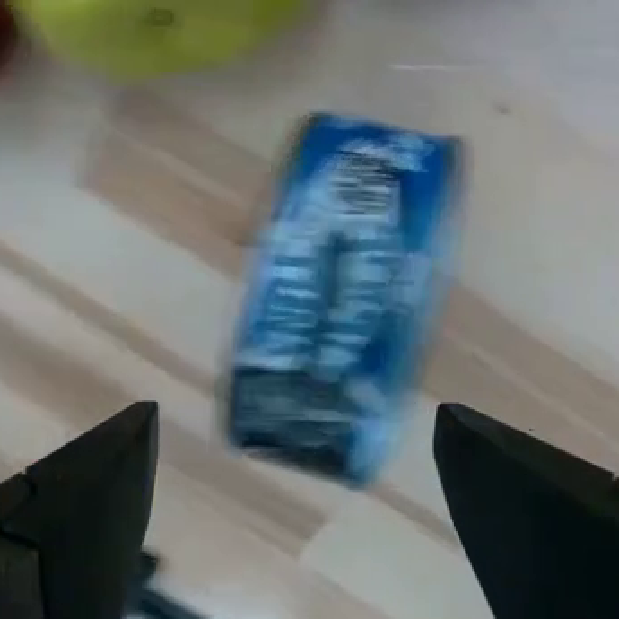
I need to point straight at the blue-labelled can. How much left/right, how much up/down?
Right 0.7 cm, up 2.4 cm.
